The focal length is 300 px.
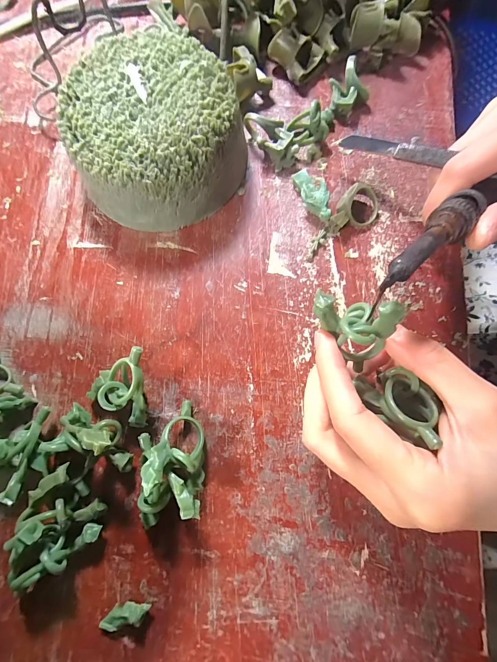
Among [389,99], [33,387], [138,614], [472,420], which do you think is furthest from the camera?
[389,99]

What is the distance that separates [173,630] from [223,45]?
1.196ft

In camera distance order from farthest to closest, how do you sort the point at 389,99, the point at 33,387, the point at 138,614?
1. the point at 389,99
2. the point at 33,387
3. the point at 138,614

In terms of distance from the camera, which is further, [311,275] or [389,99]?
[389,99]

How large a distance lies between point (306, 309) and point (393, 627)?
173mm

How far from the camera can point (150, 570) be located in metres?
0.157

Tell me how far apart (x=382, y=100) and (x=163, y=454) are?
0.279 metres

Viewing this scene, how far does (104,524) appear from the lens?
160 mm

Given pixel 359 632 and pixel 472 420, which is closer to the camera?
pixel 472 420

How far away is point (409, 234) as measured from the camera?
0.644 ft

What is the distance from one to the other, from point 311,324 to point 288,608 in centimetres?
15.2

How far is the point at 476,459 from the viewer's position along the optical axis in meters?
0.112

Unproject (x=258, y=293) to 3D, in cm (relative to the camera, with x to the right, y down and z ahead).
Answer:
(0.6, -2.4, 18.9)

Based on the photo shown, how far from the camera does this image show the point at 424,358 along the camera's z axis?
0.128 metres

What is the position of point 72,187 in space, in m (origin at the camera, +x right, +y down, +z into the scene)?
(-0.121, -0.099, 0.203)

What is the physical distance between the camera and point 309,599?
0.154m

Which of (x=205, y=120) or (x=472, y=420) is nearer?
(x=472, y=420)

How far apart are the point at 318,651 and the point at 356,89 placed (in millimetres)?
335

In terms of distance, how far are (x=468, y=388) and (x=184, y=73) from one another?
214 millimetres

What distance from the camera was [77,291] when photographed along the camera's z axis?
0.621 ft

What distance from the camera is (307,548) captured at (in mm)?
159

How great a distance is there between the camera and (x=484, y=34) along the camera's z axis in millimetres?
605

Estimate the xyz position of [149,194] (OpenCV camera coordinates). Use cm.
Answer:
(-5.6, -7.7, 16.7)
